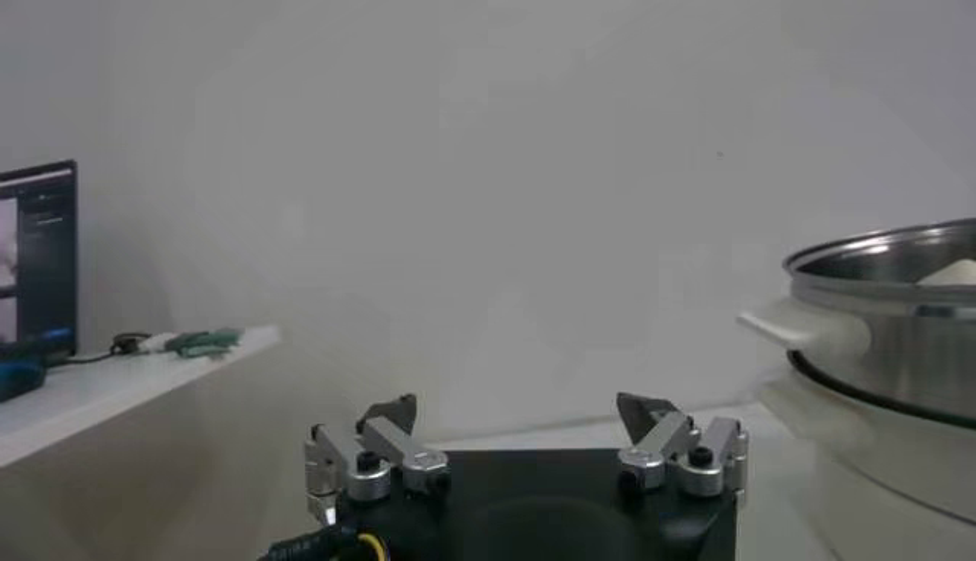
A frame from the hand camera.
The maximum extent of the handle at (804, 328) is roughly 8.3cm.
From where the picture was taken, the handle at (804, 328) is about 31.2cm away.
